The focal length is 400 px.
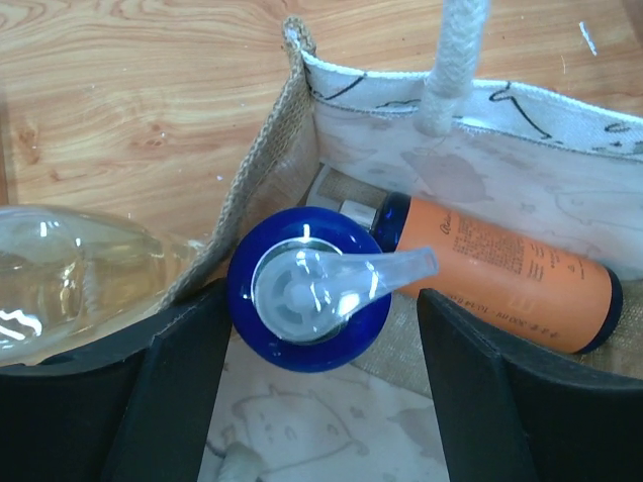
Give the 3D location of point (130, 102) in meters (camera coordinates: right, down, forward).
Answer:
(-0.135, -0.098, 0.280)

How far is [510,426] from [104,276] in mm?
122

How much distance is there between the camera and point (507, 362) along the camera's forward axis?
7.8 cm

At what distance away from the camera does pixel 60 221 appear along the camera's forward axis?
12.5 centimetres

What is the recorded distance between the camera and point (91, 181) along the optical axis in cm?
27.6

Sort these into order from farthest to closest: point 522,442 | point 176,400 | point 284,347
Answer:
1. point 284,347
2. point 176,400
3. point 522,442

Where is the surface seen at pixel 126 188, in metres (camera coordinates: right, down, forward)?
(-0.135, -0.037, 0.275)

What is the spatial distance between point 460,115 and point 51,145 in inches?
10.94

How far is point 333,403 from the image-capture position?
256 mm

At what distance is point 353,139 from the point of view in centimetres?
19.9

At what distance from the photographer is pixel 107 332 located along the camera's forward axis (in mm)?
133

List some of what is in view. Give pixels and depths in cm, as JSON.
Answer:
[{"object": "blue pump bottle", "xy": [306, 292], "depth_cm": 10.9}, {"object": "bag", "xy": [524, 110], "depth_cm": 13.4}, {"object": "orange bottle", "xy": [503, 278], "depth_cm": 20.7}]

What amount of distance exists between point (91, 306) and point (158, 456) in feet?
0.190

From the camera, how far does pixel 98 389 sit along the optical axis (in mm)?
64

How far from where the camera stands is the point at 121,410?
0.071 metres

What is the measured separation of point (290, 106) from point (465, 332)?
0.089 meters

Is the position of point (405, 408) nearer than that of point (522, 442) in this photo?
No

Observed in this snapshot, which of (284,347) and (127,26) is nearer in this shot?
(284,347)
